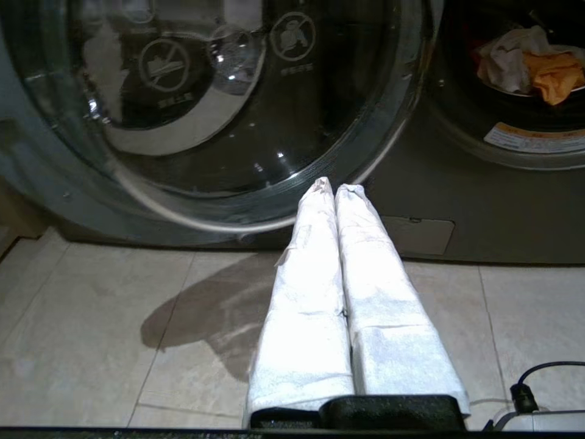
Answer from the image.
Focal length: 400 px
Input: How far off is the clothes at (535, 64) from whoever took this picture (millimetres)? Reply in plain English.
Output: The distance from the camera to the clothes at (535, 64) is 738 millimetres.
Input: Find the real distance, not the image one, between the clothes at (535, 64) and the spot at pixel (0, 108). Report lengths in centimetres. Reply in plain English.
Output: The straight-line distance between the clothes at (535, 64) and the spot at pixel (0, 108) is 83.1 centimetres.
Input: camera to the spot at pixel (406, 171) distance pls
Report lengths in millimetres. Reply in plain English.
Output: The distance between the lens and the spot at pixel (406, 171) is 721 millimetres.
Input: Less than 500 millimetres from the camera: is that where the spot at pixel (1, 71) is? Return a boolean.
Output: true
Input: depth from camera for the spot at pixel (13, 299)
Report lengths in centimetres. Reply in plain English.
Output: The distance from the camera to the spot at pixel (13, 299) is 89.9 centimetres.
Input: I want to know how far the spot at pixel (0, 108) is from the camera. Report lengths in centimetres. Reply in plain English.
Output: Along the camera's viewing axis, the spot at pixel (0, 108) is 35.2 centimetres out.
